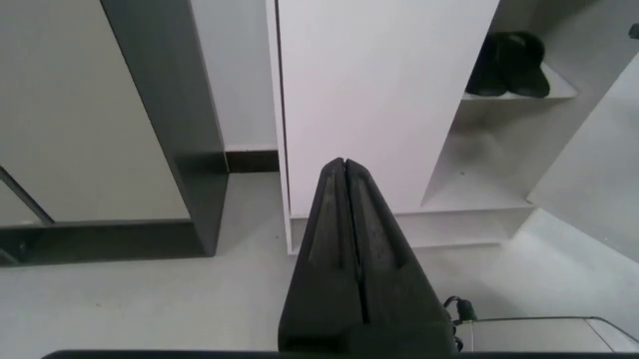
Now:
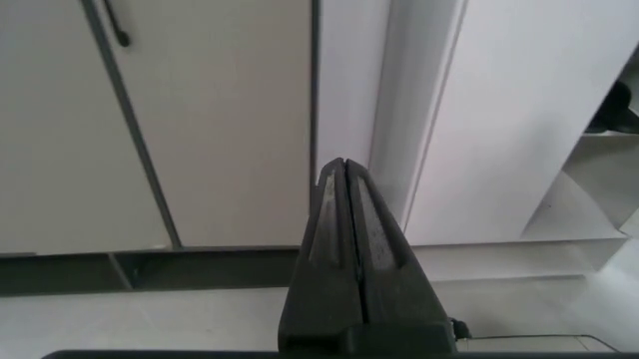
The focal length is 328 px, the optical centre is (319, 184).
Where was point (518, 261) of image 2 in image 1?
[431, 230]
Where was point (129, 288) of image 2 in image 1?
[15, 262]
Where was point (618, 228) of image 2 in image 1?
[525, 198]
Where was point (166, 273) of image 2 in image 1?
[58, 247]
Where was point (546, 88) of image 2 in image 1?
[407, 45]
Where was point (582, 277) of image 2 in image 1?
[497, 245]
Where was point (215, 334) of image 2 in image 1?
[103, 308]
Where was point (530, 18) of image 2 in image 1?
out of view
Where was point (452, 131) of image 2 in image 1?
[309, 96]
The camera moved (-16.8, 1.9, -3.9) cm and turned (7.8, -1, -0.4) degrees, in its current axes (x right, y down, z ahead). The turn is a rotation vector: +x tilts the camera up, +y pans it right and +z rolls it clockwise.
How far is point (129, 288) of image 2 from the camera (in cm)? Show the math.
Same point in image 1: (15, 262)
Lens distortion: small
Corrected for the turn = (15, 262) rotated by (-7.8, 1, 0.4) degrees = (12, 307)
Shift in x = 12 - 129 = -117 px
Pixels from centre = 12 - 319 = -307 px
Depth = (focal length * move right - pixels from centre * move ahead) / shift = (328 * (-16.8) - (-307) * (-3.9)) / (-117) = (-5510.4 - 1197.3) / (-117) = -6707.7 / (-117) = 57.3 cm
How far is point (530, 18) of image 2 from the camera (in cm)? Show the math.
Same point in image 1: out of view, so can't triangulate
Estimated depth ~ 32.1 cm
